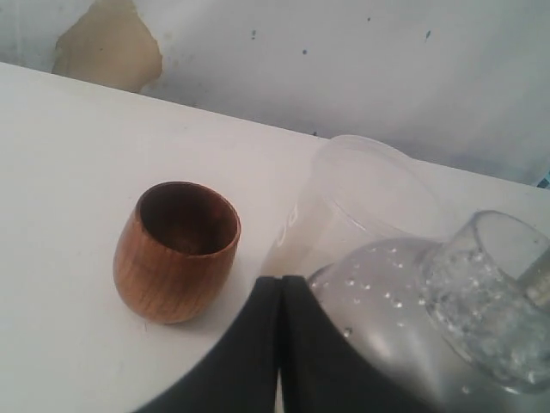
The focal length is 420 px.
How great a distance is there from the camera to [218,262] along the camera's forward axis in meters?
0.255

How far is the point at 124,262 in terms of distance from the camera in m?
0.257

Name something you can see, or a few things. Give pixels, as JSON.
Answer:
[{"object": "small rounded brown wood-grain cup", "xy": [176, 250]}]

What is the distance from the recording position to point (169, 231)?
297 millimetres

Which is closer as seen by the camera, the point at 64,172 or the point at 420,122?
the point at 64,172

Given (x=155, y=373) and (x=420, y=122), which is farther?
(x=420, y=122)

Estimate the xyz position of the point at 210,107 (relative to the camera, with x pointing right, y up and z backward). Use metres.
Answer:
(-0.086, 0.108, -0.567)

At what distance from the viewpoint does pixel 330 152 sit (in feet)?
0.932

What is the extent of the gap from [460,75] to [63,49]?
524 millimetres

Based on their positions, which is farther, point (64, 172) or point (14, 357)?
point (64, 172)

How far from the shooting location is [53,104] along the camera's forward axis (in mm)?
417

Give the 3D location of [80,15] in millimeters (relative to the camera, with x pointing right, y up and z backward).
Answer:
(-201, 178, -443)

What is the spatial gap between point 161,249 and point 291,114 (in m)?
0.401

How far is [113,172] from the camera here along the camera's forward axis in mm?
378

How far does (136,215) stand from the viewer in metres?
0.252

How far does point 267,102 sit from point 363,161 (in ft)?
1.027

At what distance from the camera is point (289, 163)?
20.09 inches

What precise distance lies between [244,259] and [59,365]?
15.8 centimetres
